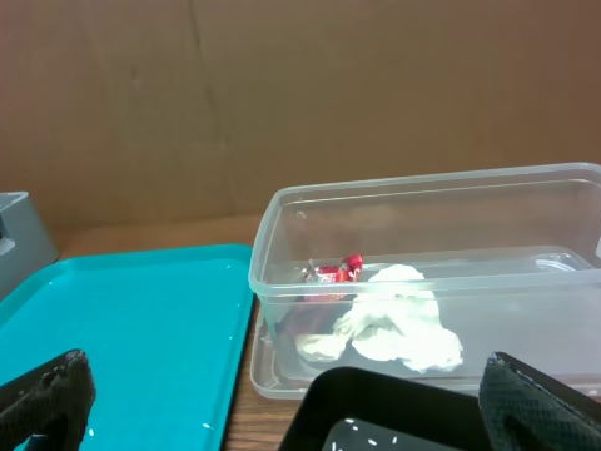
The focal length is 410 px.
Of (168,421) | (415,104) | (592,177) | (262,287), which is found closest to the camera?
(262,287)

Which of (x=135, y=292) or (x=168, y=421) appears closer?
(x=168, y=421)

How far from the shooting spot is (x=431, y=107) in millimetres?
566

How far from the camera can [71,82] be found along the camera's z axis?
1.875ft

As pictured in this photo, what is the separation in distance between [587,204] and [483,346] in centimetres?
18.8

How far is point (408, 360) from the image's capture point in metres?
0.32

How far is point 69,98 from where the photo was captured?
1.913 feet

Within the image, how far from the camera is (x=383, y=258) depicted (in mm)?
463

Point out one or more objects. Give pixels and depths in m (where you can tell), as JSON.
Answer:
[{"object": "teal tray", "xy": [102, 327], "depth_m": 0.418}, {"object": "tub", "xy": [452, 271]}]

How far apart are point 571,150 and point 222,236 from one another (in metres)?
0.51

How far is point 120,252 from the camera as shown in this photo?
1.910 ft

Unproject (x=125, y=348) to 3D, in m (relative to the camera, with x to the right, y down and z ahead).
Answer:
(-0.168, 0.119, 0.383)

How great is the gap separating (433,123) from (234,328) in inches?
15.52

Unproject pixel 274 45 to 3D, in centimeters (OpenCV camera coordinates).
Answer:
(-3.5, -24.0, 53.8)

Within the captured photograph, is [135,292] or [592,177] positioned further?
[135,292]

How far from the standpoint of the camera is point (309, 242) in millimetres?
454

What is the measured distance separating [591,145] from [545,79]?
0.12 metres

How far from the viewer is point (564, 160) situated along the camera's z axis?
1.939 feet
